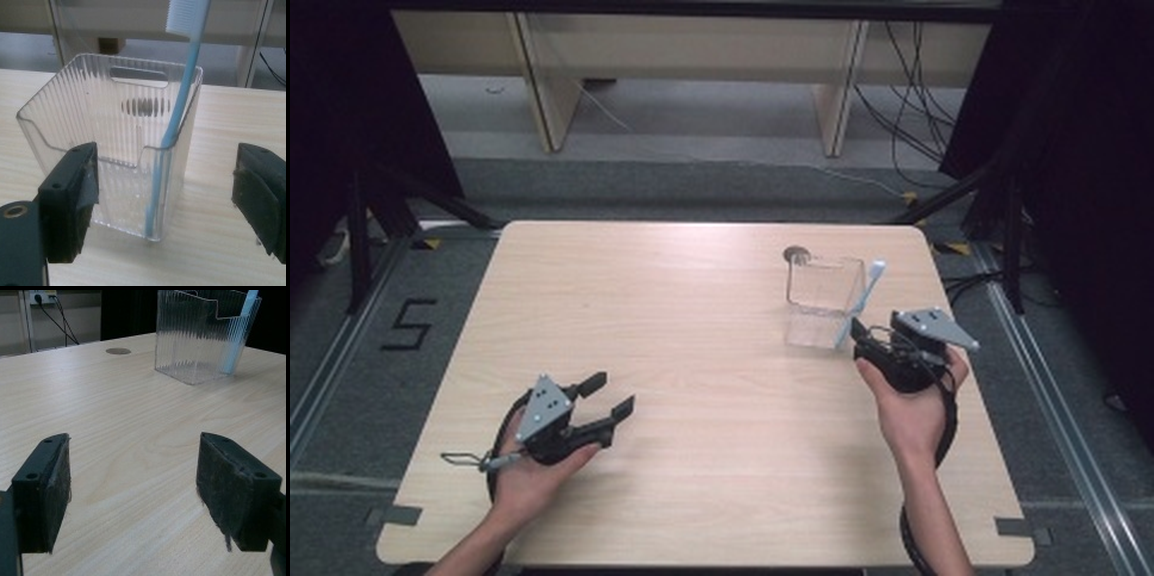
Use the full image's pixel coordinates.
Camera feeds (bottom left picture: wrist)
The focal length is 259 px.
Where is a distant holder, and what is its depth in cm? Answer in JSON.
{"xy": [201, 338], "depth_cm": 31.1}
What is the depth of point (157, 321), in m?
0.360
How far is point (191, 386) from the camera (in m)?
0.345
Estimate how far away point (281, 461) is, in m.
0.217
